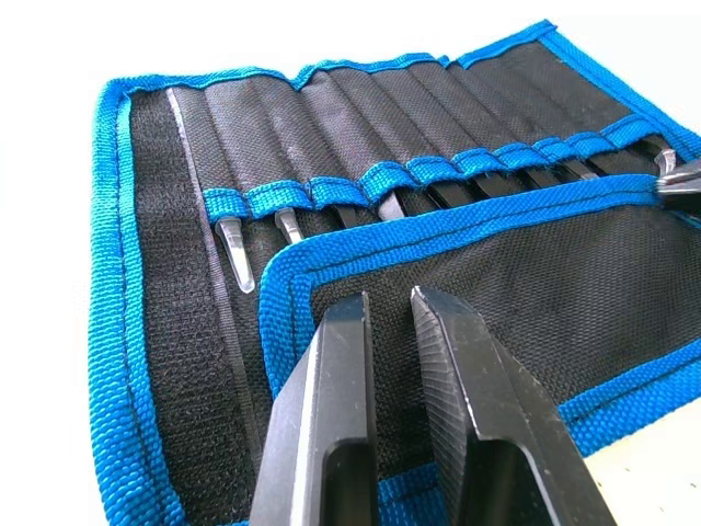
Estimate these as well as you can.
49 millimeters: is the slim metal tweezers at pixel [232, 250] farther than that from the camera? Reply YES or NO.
YES.

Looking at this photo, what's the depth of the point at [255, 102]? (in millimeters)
145 millimeters.

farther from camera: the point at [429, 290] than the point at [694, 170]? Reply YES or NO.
NO.

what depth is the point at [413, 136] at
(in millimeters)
145 millimeters.

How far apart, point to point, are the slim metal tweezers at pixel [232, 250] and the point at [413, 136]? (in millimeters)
74 millimeters.

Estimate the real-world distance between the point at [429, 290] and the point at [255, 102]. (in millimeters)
92 millimeters.

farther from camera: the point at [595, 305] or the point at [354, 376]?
The point at [595, 305].

